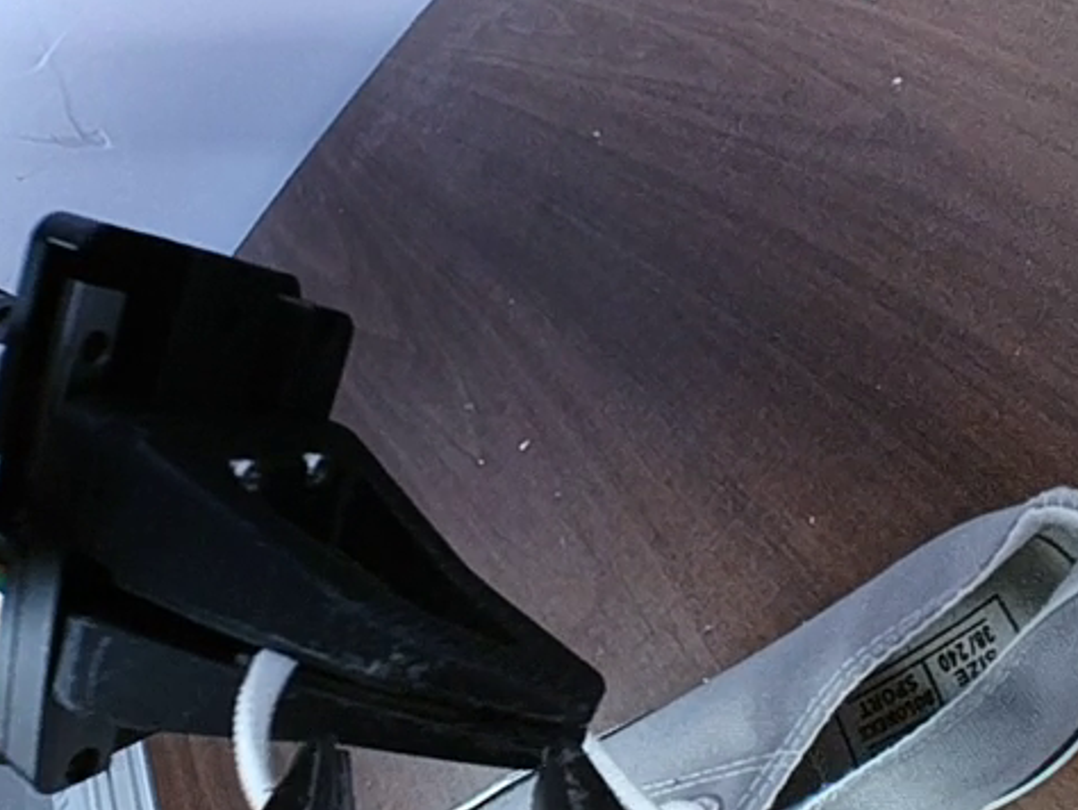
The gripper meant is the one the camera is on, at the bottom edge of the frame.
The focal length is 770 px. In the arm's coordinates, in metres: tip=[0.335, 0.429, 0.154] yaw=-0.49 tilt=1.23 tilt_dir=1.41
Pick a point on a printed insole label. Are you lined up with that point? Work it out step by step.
Printed insole label: at (933, 672)
Going straight down, the gripper lands at: (675, 796)
Error right in the image: about 0.050 m
Error up in the image: about 0.017 m
Image right, in the arm's axes = (cos(yaw), sin(yaw)) = (cos(-0.49), sin(-0.49)) = (0.882, -0.471)
Image up, in the arm's axes = (-sin(yaw), cos(yaw)) = (0.471, 0.882)
Move = error right * image right + error up * image up = 0.050 * (0.882, -0.471) + 0.017 * (0.471, 0.882) = (0.052, -0.009) m
New position = tip + move = (0.335, 0.429) + (0.052, -0.009) = (0.387, 0.420) m
Distance to move = sqrt(0.052^2 + (-0.009)^2) = 0.053 m
Lined up (within 0.02 m)? 0.053 >= 0.02, so no
